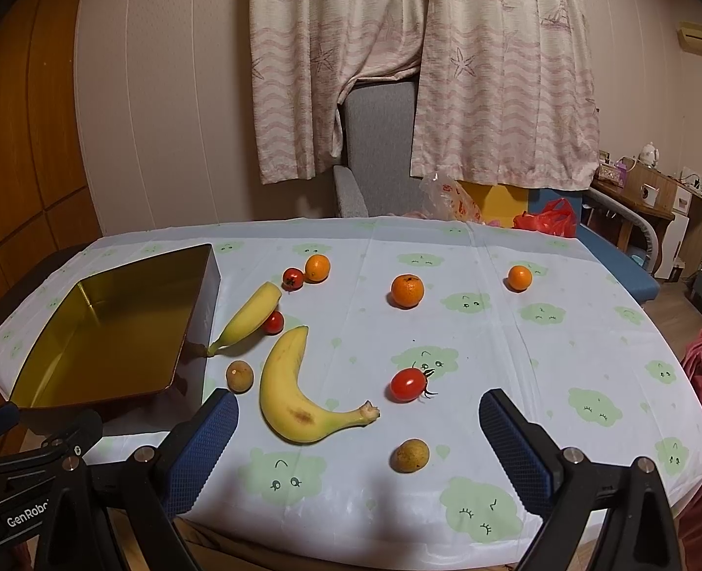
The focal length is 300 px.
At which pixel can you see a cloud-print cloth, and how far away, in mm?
[536,352], 283 mm

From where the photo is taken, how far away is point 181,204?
1347 mm

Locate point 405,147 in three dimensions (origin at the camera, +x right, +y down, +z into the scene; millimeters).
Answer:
(201, -520, 1033)

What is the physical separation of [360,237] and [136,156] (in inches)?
56.12

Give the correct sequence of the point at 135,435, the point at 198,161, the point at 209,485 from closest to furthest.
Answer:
1. the point at 209,485
2. the point at 135,435
3. the point at 198,161

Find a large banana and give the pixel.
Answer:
[291, 391]

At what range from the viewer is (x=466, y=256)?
469 mm

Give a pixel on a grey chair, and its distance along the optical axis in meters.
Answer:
[379,156], 1.049 meters

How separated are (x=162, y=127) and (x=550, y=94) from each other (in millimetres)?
1792

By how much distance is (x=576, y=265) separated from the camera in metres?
0.443

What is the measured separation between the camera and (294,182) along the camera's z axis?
4.450 ft

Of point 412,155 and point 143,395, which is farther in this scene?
point 412,155

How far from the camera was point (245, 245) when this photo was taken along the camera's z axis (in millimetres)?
534

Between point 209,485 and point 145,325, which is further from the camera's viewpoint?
point 145,325

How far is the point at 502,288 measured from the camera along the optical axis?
39.3 cm

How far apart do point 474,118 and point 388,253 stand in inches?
32.31

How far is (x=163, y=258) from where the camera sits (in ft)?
1.318

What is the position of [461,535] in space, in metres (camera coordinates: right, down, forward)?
(0.075, 0.170, 0.143)

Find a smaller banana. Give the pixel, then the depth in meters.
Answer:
[249, 318], 0.281 meters

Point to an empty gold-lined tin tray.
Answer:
(195, 318)

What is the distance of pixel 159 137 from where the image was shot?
1.140 metres

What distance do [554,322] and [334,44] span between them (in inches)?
43.97
